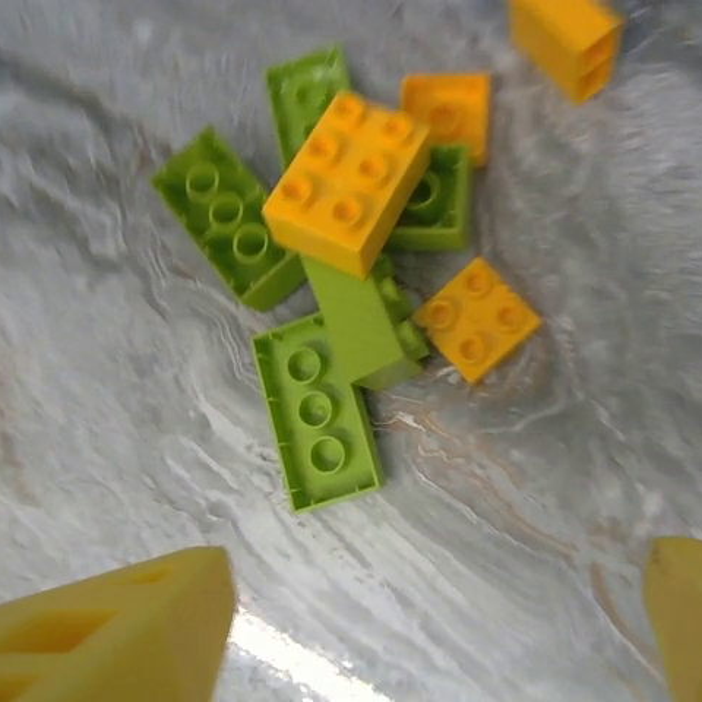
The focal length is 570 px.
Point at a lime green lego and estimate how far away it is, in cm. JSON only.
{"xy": [204, 183], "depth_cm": 21.1}
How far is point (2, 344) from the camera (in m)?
0.238
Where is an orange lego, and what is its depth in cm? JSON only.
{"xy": [334, 208], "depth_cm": 16.0}
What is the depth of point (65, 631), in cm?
7.1
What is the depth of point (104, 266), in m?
0.234
